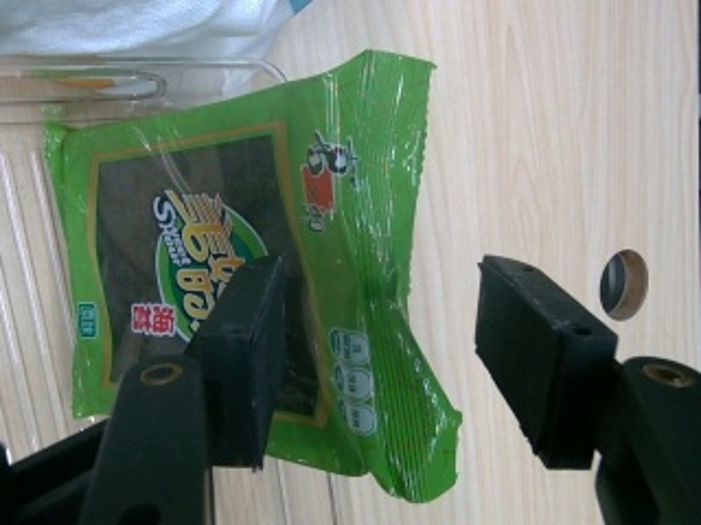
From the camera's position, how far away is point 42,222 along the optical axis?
18.7 centimetres

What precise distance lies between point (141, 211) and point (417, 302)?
15.4 centimetres

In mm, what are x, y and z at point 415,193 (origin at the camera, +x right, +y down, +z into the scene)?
(16, -17, 121)

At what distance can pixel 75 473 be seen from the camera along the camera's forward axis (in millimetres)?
63

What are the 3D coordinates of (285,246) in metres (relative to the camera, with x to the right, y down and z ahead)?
(-0.018, -0.004, 0.129)

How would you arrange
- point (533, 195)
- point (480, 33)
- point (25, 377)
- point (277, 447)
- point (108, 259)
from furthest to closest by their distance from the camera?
1. point (533, 195)
2. point (480, 33)
3. point (25, 377)
4. point (108, 259)
5. point (277, 447)

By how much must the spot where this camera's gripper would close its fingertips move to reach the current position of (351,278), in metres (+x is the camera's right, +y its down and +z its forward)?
(-0.006, -0.002, 0.005)

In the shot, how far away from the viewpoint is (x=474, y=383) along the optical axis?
284 mm

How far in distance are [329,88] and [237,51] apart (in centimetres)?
8.3

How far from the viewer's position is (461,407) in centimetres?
28.2

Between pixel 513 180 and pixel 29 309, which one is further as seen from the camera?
pixel 513 180

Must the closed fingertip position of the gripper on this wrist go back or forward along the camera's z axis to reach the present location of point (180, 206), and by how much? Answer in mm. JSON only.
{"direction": "forward", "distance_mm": 38}

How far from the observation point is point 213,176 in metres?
0.139

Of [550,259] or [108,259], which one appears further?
[550,259]

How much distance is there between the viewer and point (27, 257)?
0.187 m

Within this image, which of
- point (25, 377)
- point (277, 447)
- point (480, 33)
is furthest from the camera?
point (480, 33)

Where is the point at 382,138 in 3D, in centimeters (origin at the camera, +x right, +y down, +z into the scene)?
(0.8, -3.0, 11.5)

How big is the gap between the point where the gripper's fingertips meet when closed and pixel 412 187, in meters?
0.029

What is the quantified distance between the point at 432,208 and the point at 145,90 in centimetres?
15.1

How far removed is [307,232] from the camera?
0.401 ft

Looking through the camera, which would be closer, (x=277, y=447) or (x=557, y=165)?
(x=277, y=447)

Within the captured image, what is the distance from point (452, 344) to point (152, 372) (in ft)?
0.749

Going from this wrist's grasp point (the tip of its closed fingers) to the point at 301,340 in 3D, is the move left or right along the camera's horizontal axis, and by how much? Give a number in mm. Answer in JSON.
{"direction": "left", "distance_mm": 20}

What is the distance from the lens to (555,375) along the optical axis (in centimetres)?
7.3

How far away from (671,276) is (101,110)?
0.377 metres

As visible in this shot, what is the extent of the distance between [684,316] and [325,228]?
355 mm

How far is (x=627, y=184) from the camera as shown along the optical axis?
1.051ft
